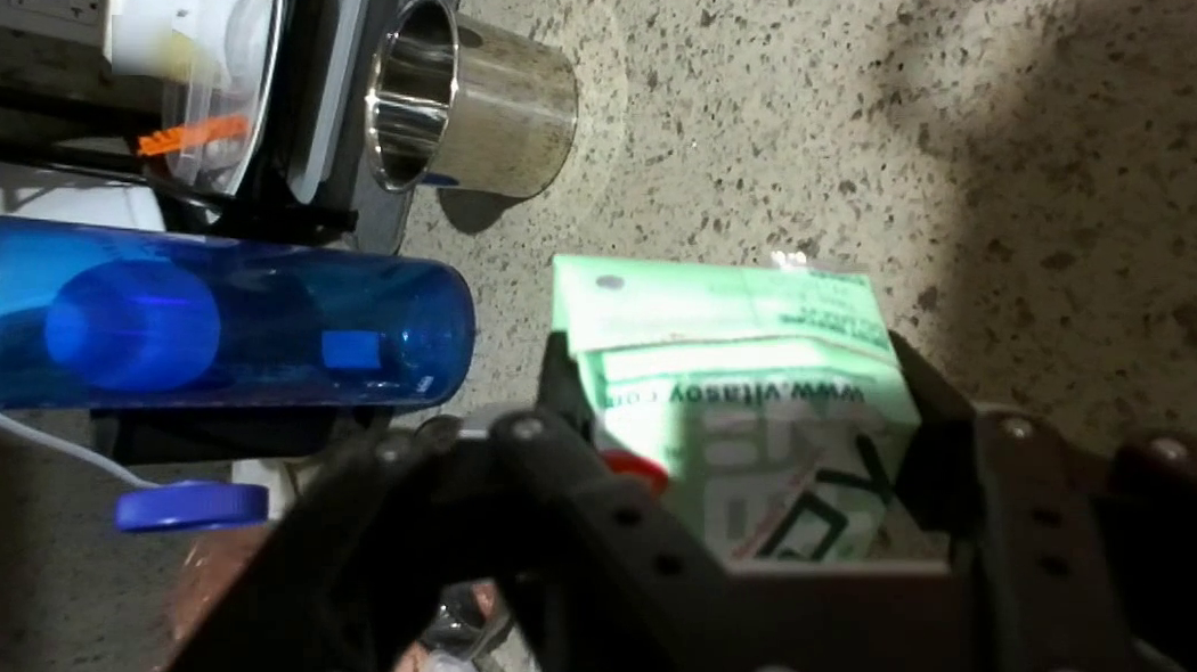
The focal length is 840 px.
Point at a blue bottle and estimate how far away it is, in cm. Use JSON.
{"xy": [120, 319], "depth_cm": 38.9}
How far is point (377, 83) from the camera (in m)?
0.448
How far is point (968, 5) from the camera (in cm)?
26.8
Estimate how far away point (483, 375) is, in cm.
46.7
